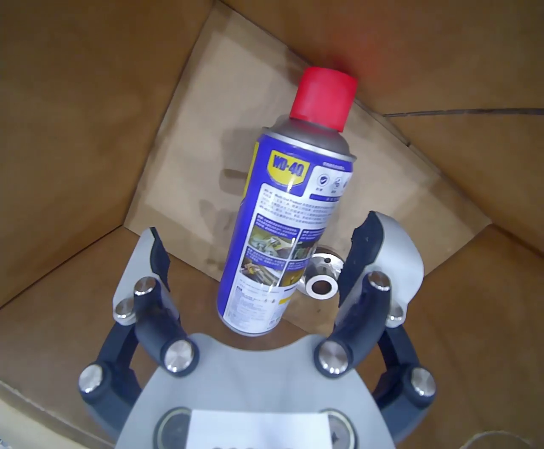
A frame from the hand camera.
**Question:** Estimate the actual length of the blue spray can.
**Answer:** ~20 centimeters

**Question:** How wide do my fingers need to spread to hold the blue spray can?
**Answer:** ~6 centimeters

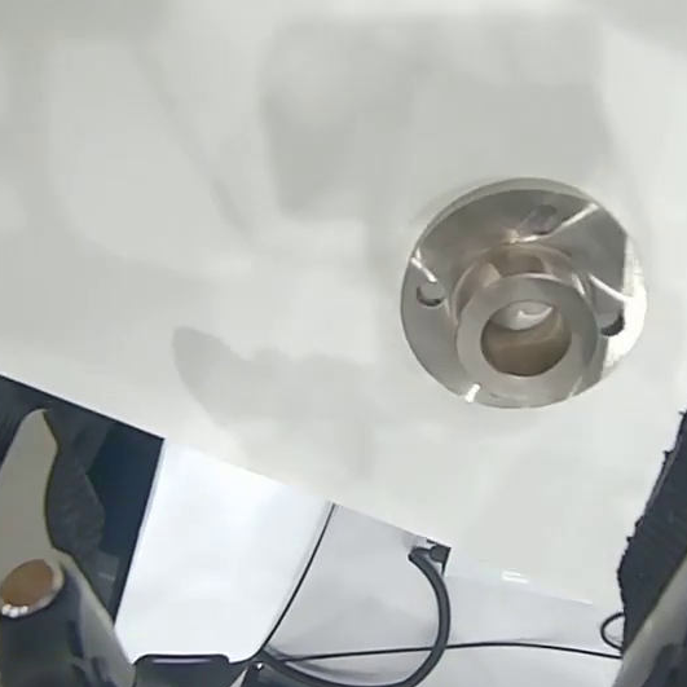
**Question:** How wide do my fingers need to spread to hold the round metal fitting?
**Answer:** ~6 centimeters

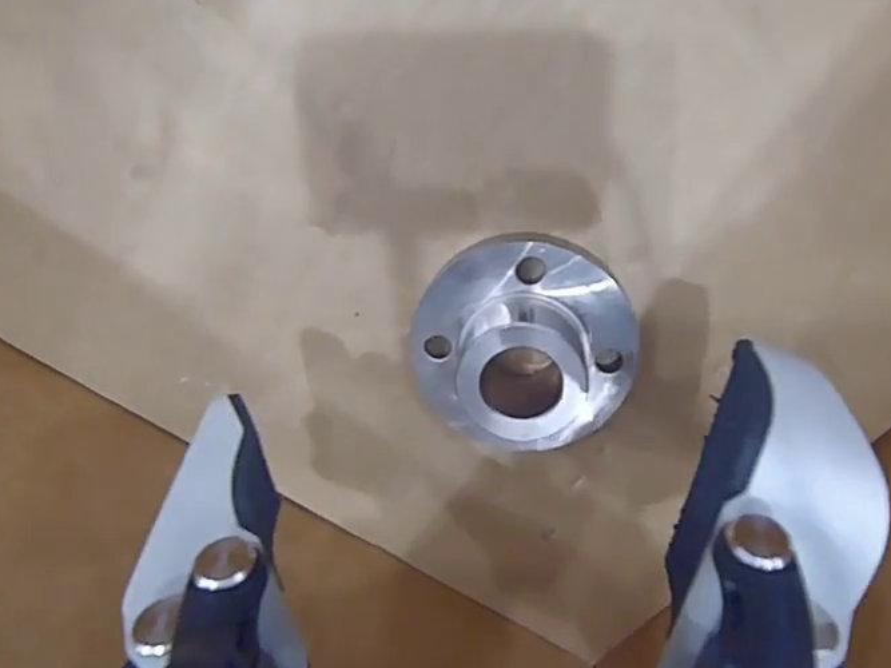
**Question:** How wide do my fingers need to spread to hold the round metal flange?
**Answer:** ~6 centimeters

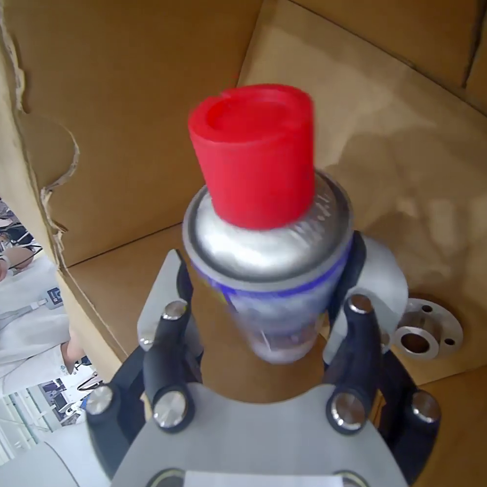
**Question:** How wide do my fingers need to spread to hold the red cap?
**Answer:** ~3 centimeters

